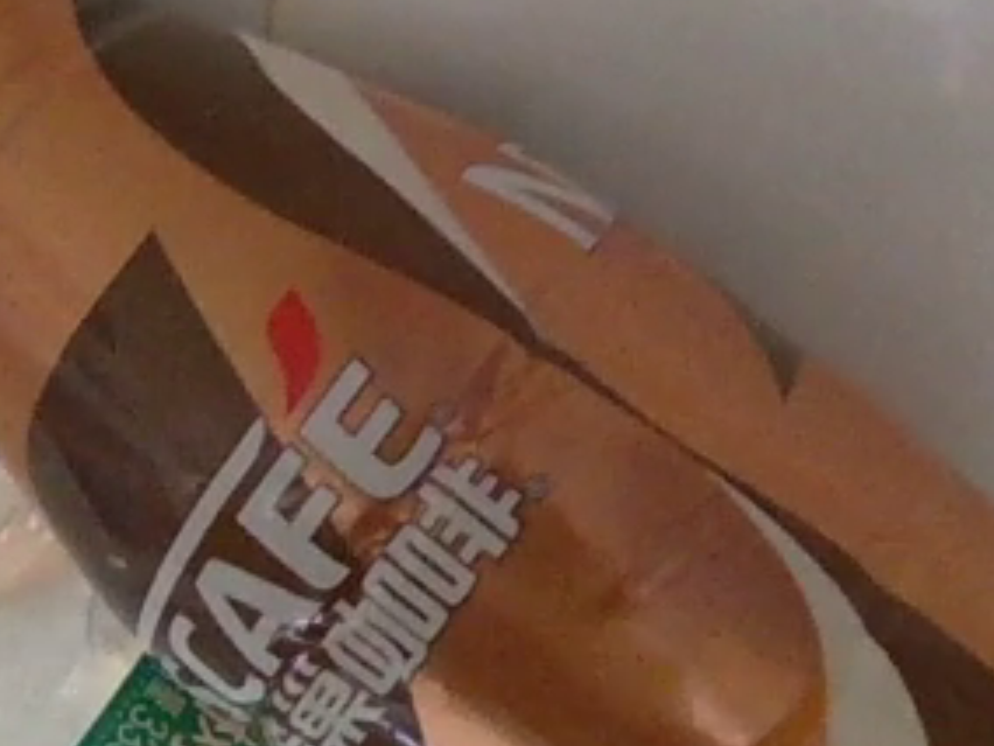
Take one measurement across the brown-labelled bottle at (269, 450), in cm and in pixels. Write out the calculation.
Real span ≈ 5.1 cm
Opposite edges: (130, 623), (512, 149)
Span in the image = √((512 − 130)² + (623 − 149)²) = 609 px
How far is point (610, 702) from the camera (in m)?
0.100
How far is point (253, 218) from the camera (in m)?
0.110
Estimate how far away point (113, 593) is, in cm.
11.2
